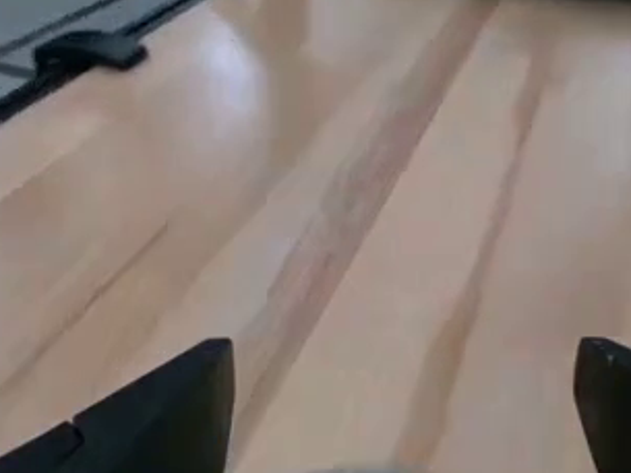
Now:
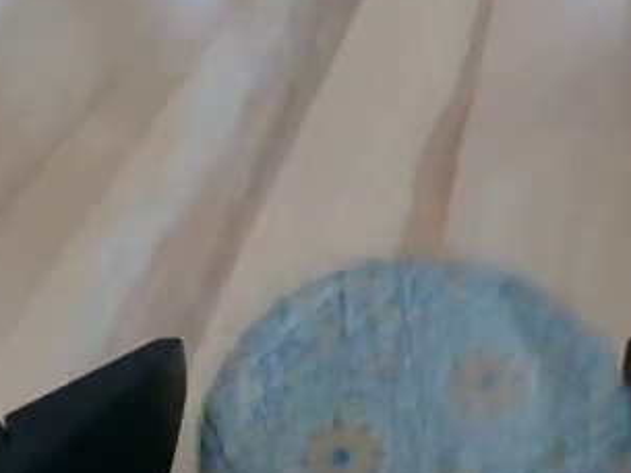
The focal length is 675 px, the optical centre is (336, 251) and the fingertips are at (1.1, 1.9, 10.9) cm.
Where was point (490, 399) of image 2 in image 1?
out of view
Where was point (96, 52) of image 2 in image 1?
[151, 200]
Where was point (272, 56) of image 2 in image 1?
[309, 227]
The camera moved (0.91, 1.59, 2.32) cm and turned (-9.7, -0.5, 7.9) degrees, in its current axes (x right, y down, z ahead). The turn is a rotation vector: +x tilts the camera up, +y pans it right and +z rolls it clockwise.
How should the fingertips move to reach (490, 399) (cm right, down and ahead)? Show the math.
Same point in image 1: out of view, so can't triangulate
Estimated depth ≈ 8.6 cm
Right of the camera = (x - centre x) · depth / focal length = (490 - 336) · 8.6 / 675 = 2.0 cm
Down from the camera = (y - centre y) · depth / focal length = (399 - 251) · 8.6 / 675 = 1.9 cm
Offset = (right, down, depth) - fingertips = (2.0, 1.9, 8.6) - (1.1, 1.9, 10.9) = (0.9, 0.0, -2.3) cm
Between the fingers? yes
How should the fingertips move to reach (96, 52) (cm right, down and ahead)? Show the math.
Same point in image 1: (151, 200)
Lens distortion: small
Corrected for the turn = (151, 200) rotated by (9.7, 0.5, -7.9) degrees = (140, 110)
Disparity in y = 110 - 52 = 58 px
Pixels from centre = 110 - 251 = -141 px
Depth = (focal length · move down - pixels from centre · move ahead) / disparity = (675 · 1.59 - (-141) · 2.32) / 58 = (1073.25 - (-327.12)) / 58 = 1400.37 / 58 = 24.1 cm
Right of the camera = (x - centre x) · depth / focal length = (96 - 336) · 24.1 / 675 = -8.6 cm
Down from the camera = (y - centre y) · depth / focal length = (52 - 251) · 24.1 / 675 = -7.1 cm
Offset = (right, down, depth) - fingertips = (-8.6, -7.1, 24.1) - (1.1, 1.9, 10.9) = (-9.7, -9.0, 13.2) cm
Between the fingers? no
